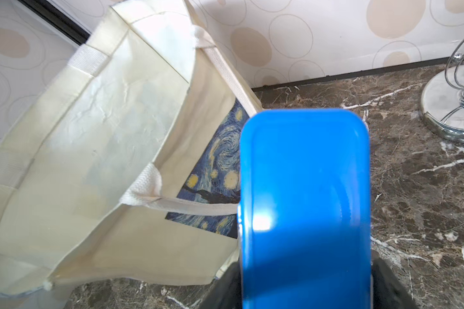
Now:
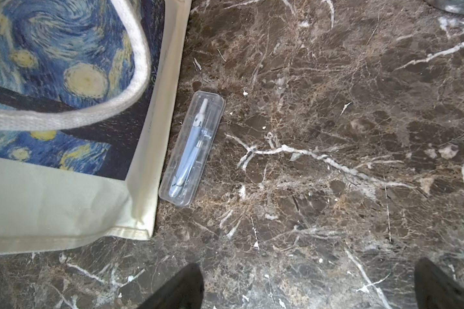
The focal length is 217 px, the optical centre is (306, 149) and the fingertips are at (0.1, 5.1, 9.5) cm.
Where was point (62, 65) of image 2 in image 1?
[224, 173]
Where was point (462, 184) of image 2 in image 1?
[462, 261]
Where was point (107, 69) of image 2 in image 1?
[239, 171]
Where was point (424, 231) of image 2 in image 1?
[437, 294]
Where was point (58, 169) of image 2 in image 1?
[214, 233]
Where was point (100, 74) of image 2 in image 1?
[236, 174]
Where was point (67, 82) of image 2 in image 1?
[224, 182]
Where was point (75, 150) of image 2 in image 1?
[222, 221]
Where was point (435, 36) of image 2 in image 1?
[438, 154]
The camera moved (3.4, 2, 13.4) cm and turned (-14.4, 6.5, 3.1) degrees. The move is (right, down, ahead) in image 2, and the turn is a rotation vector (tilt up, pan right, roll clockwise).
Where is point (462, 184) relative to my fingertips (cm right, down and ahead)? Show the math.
In image 1: (462, 261)
Lens distortion: small
Without the rotation = (462, 261) rotated by (14.4, -6.5, -3.1) degrees = (420, 187)
Disparity in x = 420 − 462 = -42 px
Pixels from centre = 420 − 306 = 114 px
Depth = (focal length × move right − pixels from centre × move ahead) ÷ disparity = (217 × 3.4 − 114 × 13.4) ÷ (-42) = (737.8 − 1527.6) ÷ (-42) = -789.8 ÷ (-42) = 18.8 cm
Right of the camera ≈ 13.4 cm
Down from the camera ≈ 2.9 cm
Offset = (right, down, depth) − fingertips = (13.4, 2.9, 18.8) − (0.1, 5.1, 9.5) = (13.3, -2.2, 9.3) cm
Between the fingers? no
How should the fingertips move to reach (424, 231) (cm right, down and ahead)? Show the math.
In image 1: (437, 294)
Lens distortion: small
Without the rotation = (437, 294) rotated by (14.4, -6.5, -3.1) degrees = (398, 215)
Disparity in x = 398 − 424 = -26 px
Pixels from centre = 398 − 306 = 92 px
Depth = (focal length × move right − pixels from centre × move ahead) ÷ disparity = (217 × 3.4 − 92 × 13.4) ÷ (-26) = (737.8 − 1232.8) ÷ (-26) = -495 ÷ (-26) = 19.0 cm
Right of the camera ≈ 10.4 cm
Down from the camera ≈ 6.7 cm
Offset = (right, down, depth) − fingertips = (10.4, 6.7, 19.0) − (0.1, 5.1, 9.5) = (10.3, 1.6, 9.5) cm
Between the fingers? no
